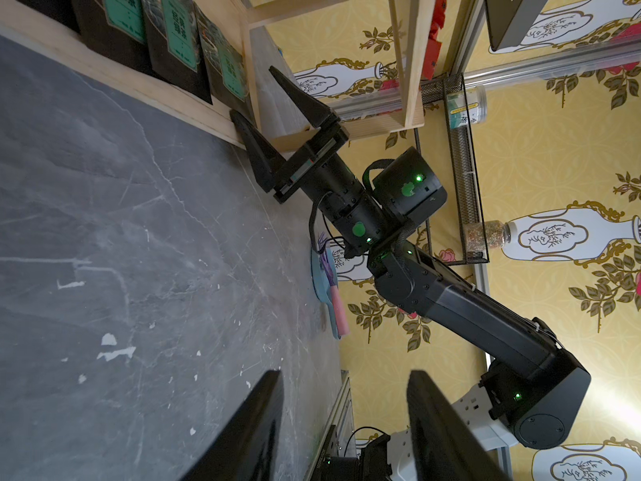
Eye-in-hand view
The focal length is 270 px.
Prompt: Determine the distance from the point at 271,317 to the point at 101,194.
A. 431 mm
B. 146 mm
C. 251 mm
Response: C

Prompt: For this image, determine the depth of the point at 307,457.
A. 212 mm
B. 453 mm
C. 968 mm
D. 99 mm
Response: B

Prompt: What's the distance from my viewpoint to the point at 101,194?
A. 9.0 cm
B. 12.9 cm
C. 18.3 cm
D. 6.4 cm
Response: C

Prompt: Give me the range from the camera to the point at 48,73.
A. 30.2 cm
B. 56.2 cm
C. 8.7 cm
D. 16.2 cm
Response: D

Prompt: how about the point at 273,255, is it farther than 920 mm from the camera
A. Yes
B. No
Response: B

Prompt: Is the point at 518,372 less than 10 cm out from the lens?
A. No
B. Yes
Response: A

